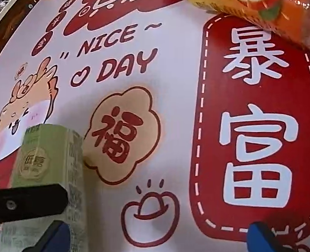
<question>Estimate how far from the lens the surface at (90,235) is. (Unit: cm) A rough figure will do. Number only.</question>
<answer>17</answer>
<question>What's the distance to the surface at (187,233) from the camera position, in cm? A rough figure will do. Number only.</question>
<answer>14</answer>
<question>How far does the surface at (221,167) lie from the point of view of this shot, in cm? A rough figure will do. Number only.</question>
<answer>15</answer>
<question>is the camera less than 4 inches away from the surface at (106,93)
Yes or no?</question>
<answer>No</answer>
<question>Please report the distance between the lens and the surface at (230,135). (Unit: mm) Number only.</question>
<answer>157</answer>
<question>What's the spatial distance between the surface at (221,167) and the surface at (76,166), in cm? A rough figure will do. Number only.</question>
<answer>11</answer>
